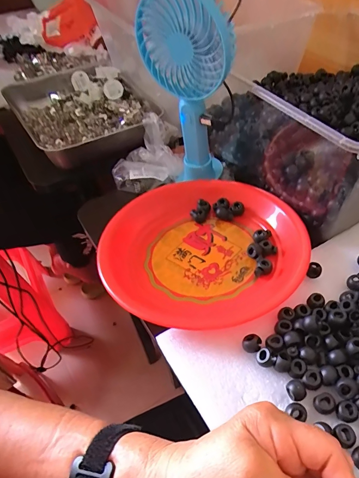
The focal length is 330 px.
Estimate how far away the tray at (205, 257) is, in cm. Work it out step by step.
Edge pixels: (96, 255), (311, 255)
True size ≈ 24.9 cm
Size in pixels = 311 - 96 = 215 px
Distance from the camera = focal length * true size / size in pixels = 330 * 24.9 / 215 = 38.2 cm
